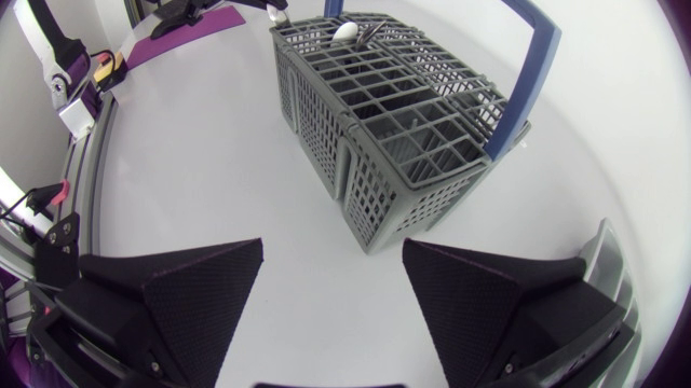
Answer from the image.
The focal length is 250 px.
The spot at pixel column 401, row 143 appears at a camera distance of 0.128 m.
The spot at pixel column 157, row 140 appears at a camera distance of 0.275 m.
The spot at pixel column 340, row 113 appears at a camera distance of 0.142 m.
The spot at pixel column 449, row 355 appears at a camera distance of 0.064 m.
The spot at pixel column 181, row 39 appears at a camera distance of 0.458 m.
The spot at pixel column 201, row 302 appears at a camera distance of 0.061 m.
